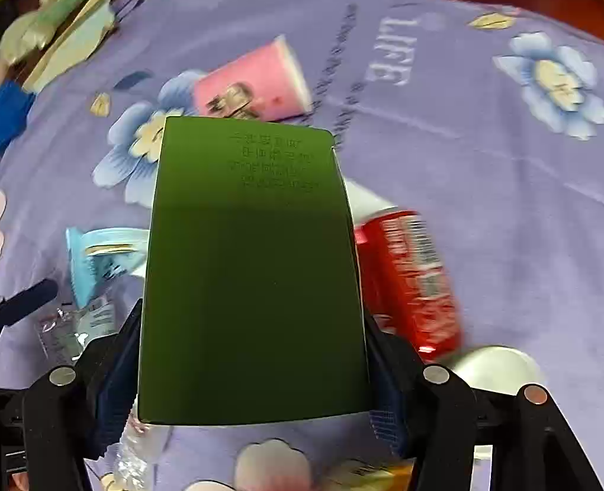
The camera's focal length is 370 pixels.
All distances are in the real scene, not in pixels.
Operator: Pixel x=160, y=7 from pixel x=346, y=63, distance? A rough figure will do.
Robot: They're about 31 centimetres apart.
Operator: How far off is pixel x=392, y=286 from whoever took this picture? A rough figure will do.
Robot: 20 centimetres from the camera.
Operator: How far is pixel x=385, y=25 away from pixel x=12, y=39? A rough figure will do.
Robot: Estimated: 82 centimetres.
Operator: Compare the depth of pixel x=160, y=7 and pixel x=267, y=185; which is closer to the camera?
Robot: Should be pixel x=267, y=185.
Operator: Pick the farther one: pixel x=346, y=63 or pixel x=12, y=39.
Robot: pixel x=12, y=39
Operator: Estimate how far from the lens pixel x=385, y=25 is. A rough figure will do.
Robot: 33 centimetres, roughly.
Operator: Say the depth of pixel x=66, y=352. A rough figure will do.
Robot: It's about 22 centimetres away.
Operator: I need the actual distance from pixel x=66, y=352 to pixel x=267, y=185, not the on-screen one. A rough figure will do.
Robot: Best guess: 22 centimetres.
